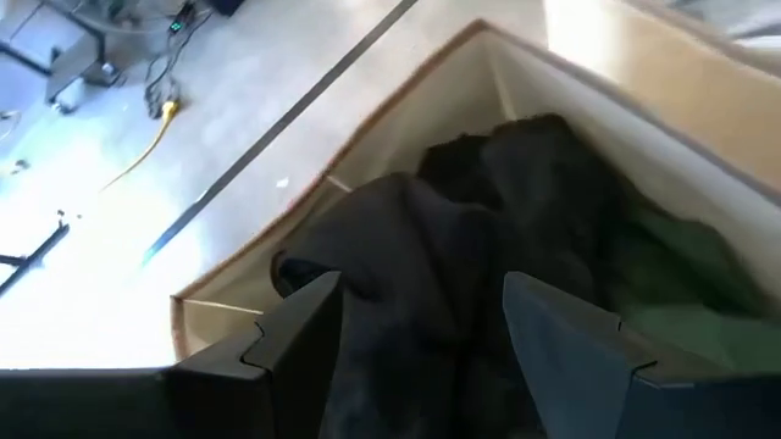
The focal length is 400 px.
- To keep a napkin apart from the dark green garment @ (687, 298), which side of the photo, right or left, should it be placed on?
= left
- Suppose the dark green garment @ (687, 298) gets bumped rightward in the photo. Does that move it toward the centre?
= no
